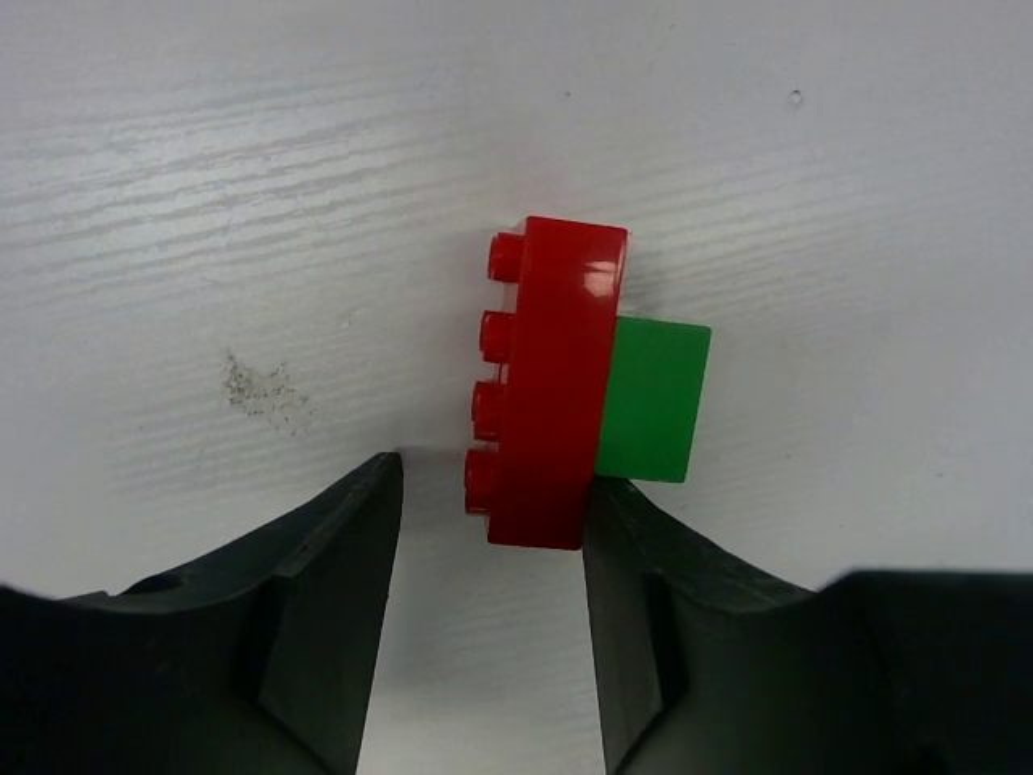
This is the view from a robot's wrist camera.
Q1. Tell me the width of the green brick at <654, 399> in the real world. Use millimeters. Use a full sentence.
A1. Measured across, the green brick at <654, 399> comes to 18 mm.

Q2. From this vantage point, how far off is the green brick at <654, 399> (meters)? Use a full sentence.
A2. The camera is separated from the green brick at <654, 399> by 0.120 m.

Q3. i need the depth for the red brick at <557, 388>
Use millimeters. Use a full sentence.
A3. The estimated depth of the red brick at <557, 388> from the camera is 119 mm.

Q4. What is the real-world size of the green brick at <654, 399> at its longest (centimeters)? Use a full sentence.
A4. The longest visible dimension of the green brick at <654, 399> is 3.1 cm.

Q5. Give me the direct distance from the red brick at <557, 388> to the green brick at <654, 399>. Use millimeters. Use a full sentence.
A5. Between the red brick at <557, 388> and the green brick at <654, 399>, the distance is 19 mm.

